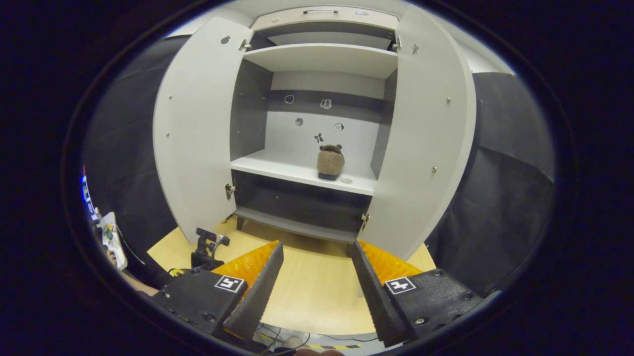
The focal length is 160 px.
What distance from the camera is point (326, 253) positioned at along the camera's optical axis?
526mm

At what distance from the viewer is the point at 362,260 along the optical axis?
105mm

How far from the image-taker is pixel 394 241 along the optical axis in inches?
9.43

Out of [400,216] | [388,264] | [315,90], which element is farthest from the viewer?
[315,90]

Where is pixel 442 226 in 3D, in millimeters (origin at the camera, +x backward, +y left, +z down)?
(-893, -948, 384)

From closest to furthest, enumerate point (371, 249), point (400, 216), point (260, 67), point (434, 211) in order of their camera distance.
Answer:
point (371, 249), point (434, 211), point (400, 216), point (260, 67)

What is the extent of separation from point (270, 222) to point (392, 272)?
0.481m

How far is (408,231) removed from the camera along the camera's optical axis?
20.4cm

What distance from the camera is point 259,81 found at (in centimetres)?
48.6

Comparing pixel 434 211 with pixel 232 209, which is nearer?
pixel 434 211

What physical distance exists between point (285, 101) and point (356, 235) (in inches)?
26.84

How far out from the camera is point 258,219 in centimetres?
50.8

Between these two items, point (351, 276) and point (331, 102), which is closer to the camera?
point (351, 276)

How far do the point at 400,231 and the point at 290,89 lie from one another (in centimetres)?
71.3

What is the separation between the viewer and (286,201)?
645 millimetres

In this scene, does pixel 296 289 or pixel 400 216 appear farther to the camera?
pixel 296 289

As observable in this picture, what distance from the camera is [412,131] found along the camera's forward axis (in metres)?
0.229

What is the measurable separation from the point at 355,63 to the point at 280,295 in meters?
0.847

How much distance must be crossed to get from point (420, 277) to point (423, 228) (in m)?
0.133

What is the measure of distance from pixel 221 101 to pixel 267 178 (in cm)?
48.3

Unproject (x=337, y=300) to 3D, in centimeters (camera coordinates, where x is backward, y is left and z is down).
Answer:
(-33.0, -5.4, 38.5)

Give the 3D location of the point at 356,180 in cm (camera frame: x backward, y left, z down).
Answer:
(-46.7, -11.4, -0.6)

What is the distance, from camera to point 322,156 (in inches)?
16.68
